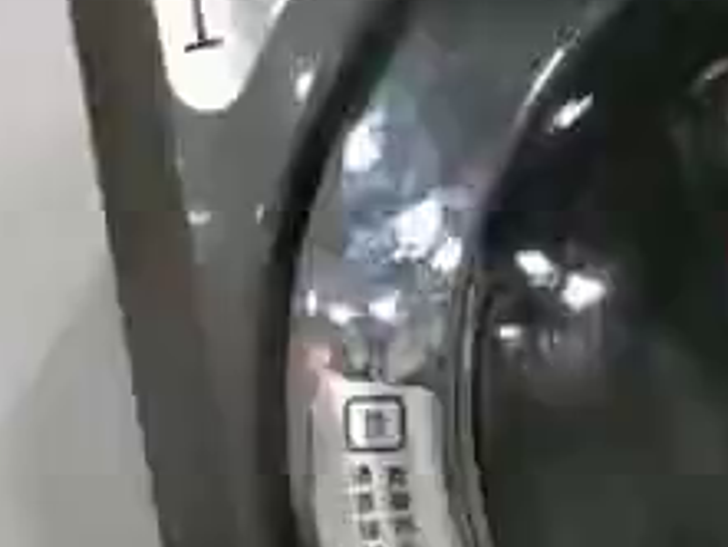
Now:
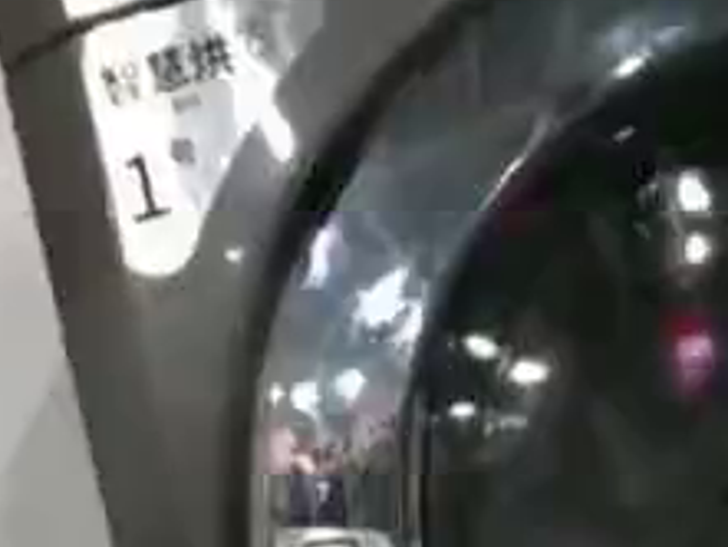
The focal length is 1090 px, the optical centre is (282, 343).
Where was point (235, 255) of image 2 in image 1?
[288, 93]
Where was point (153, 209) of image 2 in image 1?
[204, 38]
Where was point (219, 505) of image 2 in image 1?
[251, 362]
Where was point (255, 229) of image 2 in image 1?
[312, 65]
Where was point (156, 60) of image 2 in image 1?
out of view
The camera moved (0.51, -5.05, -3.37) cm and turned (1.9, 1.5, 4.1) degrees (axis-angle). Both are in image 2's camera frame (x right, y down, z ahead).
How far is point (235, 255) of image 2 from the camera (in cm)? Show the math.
Same point in image 1: (288, 93)
Lens distortion: small
Without the rotation = (288, 93) rotated by (-1.9, -1.5, -4.1) degrees = (243, 132)
Shift in y = 132 - 255 = -123 px
Pixels from centre = 132 - 343 = -211 px
Depth = (focal length * move down - pixels from centre * move ahead) / shift = (1090 * (-5.05) - (-211) * (-3.37)) / (-123) = (-5504.5 - 711.07) / (-123) = -6215.57 / (-123) = 50.5 cm
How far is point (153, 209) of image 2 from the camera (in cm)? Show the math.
Same point in image 1: (204, 38)
Lens distortion: small
Without the rotation = (204, 38) rotated by (-1.9, -1.5, -4.1) degrees = (156, 83)
Shift in y = 83 - 209 = -126 px
Pixels from centre = 83 - 343 = -260 px
Depth = (focal length * move down - pixels from centre * move ahead) / shift = (1090 * (-5.05) - (-260) * (-3.37)) / (-126) = (-5504.5 - 876.2) / (-126) = -6380.7 / (-126) = 50.6 cm
